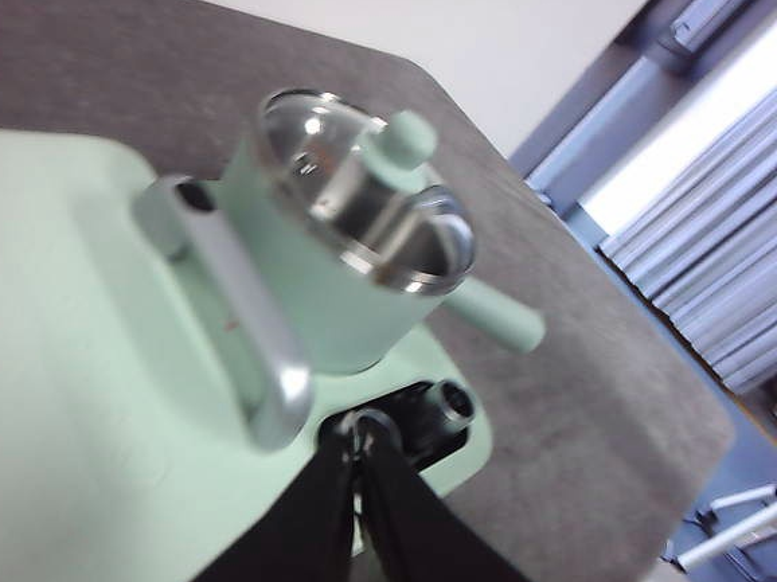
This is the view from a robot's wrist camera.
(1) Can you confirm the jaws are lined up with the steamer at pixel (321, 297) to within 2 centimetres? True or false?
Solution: False
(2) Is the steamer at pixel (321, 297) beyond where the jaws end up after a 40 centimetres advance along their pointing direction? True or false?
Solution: False
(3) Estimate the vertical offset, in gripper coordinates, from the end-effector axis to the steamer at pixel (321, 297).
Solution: Down by 4.3 centimetres
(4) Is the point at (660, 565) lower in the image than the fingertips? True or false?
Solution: True
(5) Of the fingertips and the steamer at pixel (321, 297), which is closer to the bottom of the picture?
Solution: The fingertips
